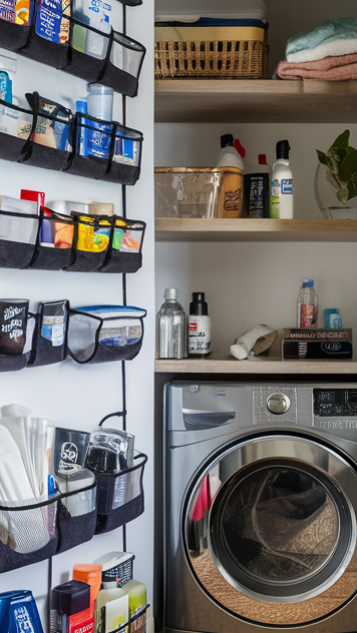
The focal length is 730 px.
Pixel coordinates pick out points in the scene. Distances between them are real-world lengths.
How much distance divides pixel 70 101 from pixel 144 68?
33 cm

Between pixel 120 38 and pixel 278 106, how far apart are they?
714 mm

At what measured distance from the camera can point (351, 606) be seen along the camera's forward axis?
2099mm

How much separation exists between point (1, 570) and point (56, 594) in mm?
263

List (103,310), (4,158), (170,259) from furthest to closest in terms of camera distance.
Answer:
(170,259) > (103,310) > (4,158)

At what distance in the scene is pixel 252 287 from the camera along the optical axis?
2.63m

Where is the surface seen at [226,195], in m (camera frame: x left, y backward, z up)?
(-0.15, -2.27, 0.38)

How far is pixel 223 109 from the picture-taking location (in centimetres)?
241

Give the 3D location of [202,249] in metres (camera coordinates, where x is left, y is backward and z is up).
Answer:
(-0.09, -2.63, 0.24)

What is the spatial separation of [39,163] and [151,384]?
75 cm

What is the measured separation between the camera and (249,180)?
8.00ft

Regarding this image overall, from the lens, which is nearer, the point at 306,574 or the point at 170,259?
the point at 306,574

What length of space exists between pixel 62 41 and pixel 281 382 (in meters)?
1.16

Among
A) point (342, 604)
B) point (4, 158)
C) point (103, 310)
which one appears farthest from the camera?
point (342, 604)

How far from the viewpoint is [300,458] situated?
2.11 metres

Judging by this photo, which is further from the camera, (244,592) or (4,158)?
(244,592)

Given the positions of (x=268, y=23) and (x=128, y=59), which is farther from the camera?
(x=268, y=23)

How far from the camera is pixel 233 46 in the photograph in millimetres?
2210

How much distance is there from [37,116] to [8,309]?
0.40 meters

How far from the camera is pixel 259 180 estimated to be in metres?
2.38

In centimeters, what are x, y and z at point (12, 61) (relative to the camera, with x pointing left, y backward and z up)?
(33, -150, 51)

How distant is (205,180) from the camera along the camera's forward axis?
2.27 m

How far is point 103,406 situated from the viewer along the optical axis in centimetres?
186
